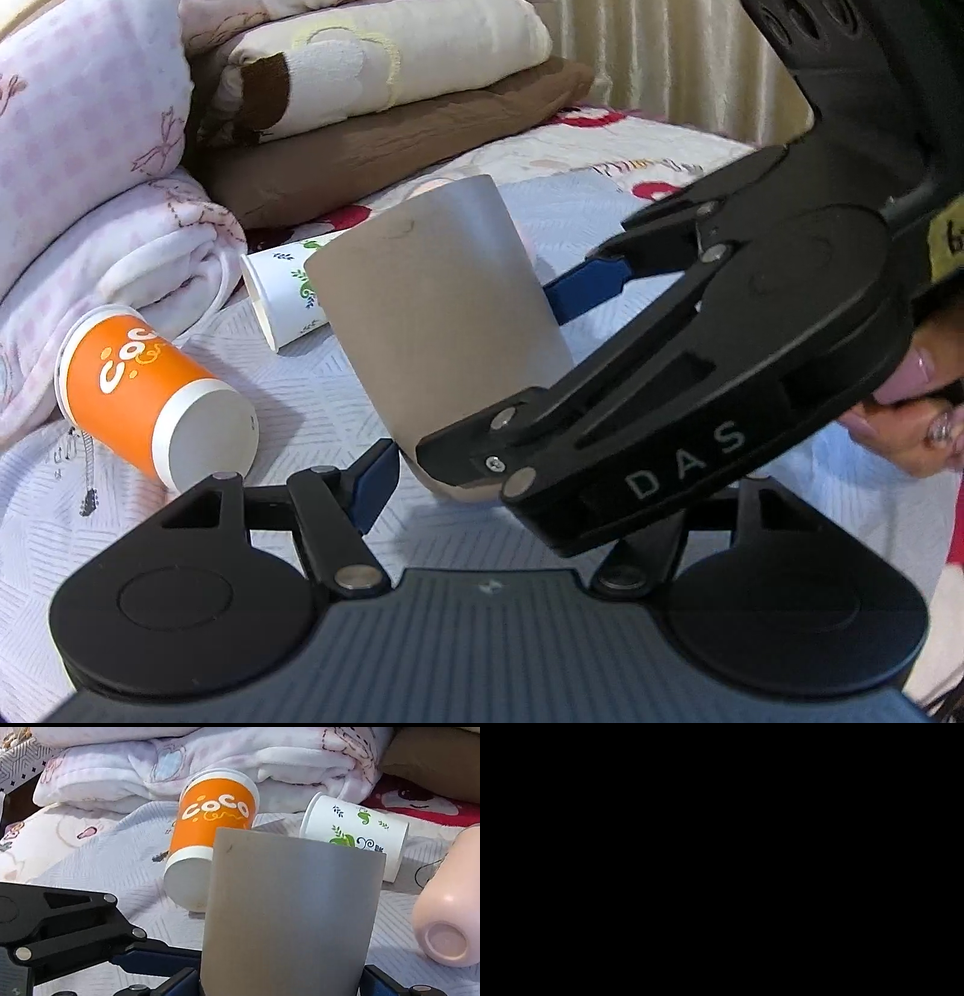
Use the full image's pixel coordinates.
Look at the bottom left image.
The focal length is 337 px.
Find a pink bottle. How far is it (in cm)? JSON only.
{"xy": [468, 898], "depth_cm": 17.4}
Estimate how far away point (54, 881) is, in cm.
34.7
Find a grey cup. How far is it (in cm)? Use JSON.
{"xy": [290, 945], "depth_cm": 10.4}
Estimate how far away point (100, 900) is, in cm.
15.8
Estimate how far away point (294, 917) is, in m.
0.102
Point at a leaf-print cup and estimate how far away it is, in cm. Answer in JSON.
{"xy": [355, 830], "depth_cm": 24.8}
